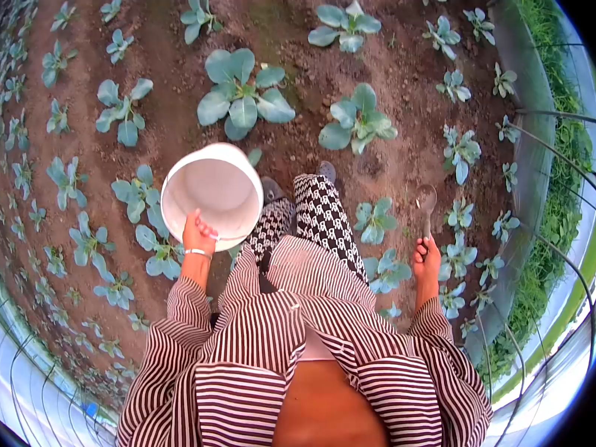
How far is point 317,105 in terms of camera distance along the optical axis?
104.6cm

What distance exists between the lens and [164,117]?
0.987 metres

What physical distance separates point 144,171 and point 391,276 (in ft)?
4.918

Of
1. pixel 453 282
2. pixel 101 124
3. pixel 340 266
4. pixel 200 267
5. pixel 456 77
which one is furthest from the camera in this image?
pixel 453 282

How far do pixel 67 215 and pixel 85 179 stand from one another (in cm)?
46.4

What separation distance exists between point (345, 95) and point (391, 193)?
0.582m

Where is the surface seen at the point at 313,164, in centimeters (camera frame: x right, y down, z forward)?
(8.5, -30.8, 118.1)

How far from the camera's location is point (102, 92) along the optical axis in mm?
694

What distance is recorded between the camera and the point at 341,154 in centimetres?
112.8

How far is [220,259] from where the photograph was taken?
4.559 feet

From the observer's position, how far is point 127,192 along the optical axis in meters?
0.953

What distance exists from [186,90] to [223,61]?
1.118 ft

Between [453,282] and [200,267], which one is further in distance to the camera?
[453,282]

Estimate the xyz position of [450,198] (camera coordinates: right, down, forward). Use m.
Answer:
(0.965, -0.139, 1.194)

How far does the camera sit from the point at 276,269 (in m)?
0.452

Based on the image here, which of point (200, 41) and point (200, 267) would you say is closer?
point (200, 267)

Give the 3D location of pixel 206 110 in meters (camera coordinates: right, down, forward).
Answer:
(-0.392, -0.492, 0.849)

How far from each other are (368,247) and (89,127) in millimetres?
1907

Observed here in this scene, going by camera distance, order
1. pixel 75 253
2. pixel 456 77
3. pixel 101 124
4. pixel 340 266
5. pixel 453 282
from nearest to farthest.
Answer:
pixel 340 266, pixel 101 124, pixel 456 77, pixel 75 253, pixel 453 282

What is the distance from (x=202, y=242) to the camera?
1.509ft

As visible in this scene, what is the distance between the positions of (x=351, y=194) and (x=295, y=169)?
0.338 meters

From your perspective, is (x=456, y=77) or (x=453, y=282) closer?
(x=456, y=77)

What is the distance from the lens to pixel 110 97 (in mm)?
722
